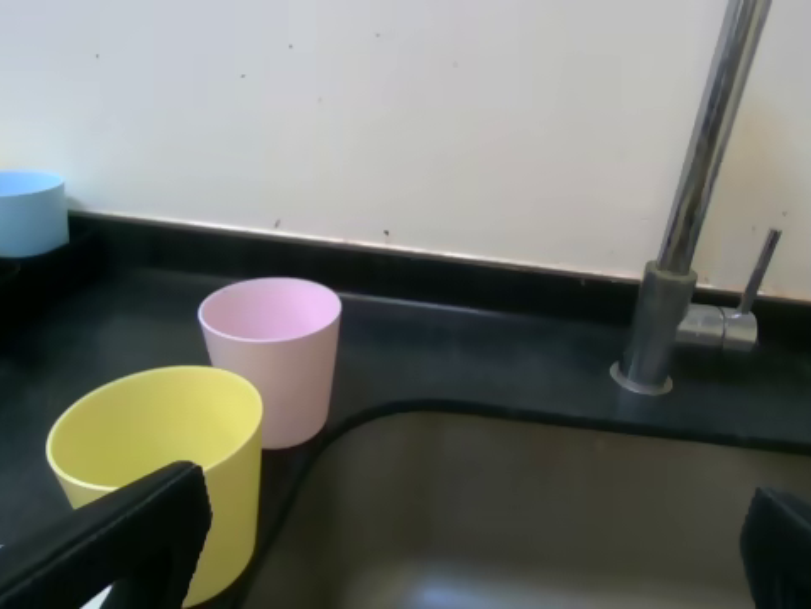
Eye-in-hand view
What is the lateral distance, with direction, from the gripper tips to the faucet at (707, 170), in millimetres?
145 mm to the right, roughly.
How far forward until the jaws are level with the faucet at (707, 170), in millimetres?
Around 294 mm forward.
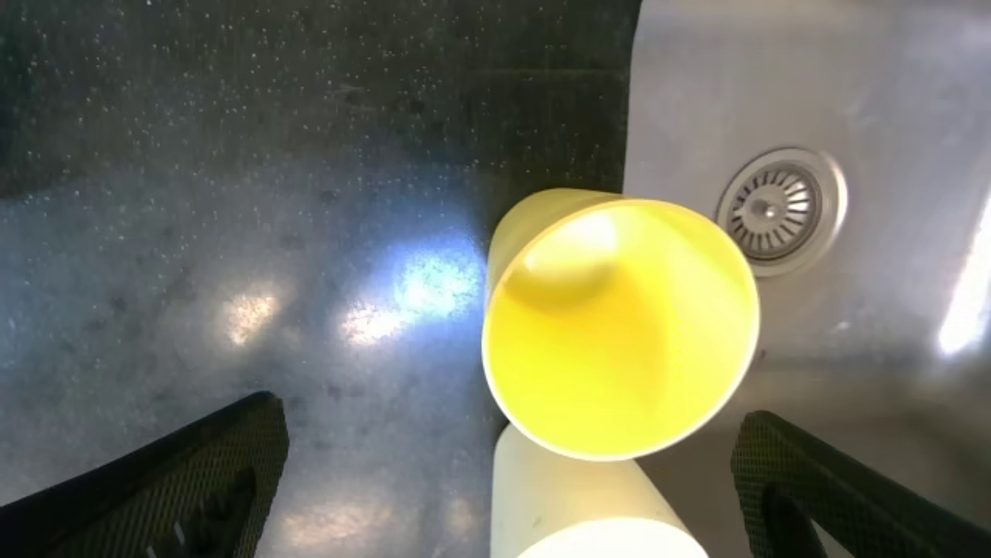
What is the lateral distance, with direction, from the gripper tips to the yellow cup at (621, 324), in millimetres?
46 mm to the right, roughly.
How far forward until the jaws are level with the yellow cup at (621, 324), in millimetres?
Around 98 mm forward.
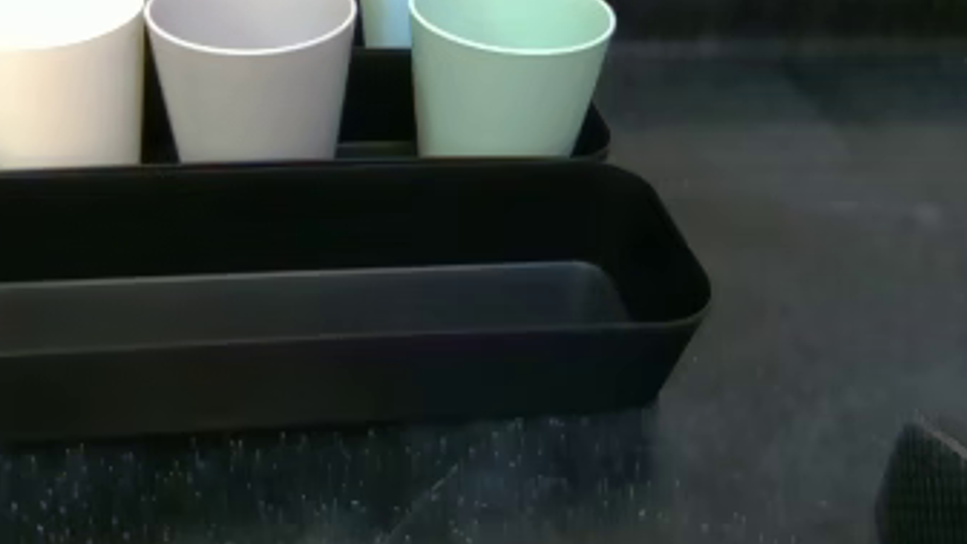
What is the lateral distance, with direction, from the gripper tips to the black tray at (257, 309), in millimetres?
59 mm to the left, roughly.
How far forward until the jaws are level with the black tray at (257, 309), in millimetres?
Around 195 mm forward.
